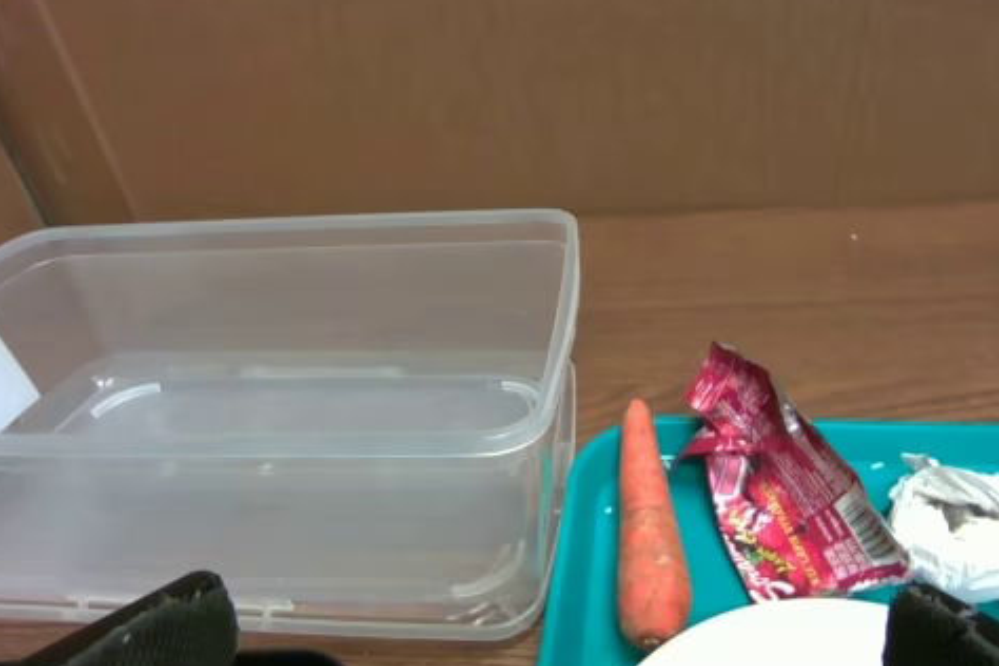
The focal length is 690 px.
left or right from the gripper to the red wrapper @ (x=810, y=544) = right
the carrot fingertip range = 17.3 cm
remaining stroke from the jaw tips to the red wrapper = 14.6 cm
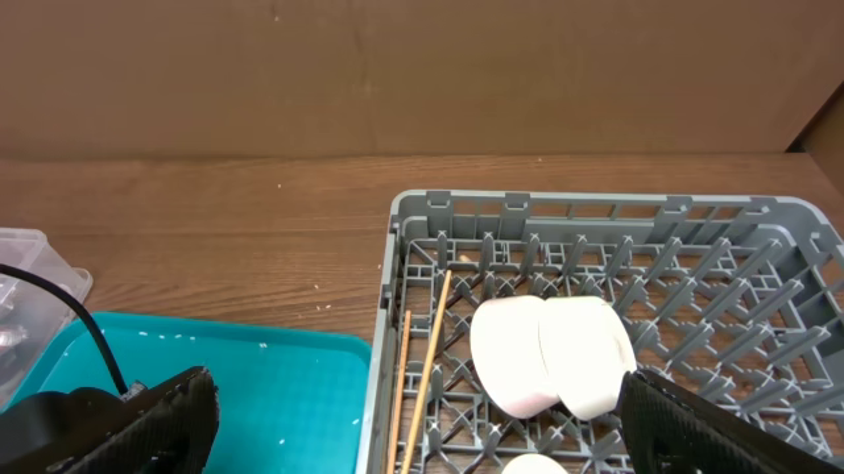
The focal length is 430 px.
left or right from the gripper to the teal tray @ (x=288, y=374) = left
remaining stroke from the jaw tips to the teal tray = 30.9 cm
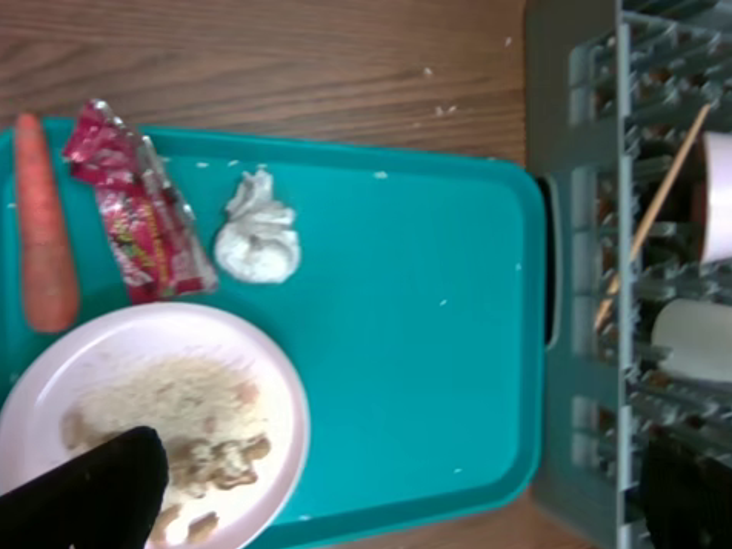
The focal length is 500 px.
left or right from the gripper to the red wrapper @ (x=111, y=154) = left
remaining stroke from the jaw tips to the carrot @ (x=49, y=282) = 18.8 cm
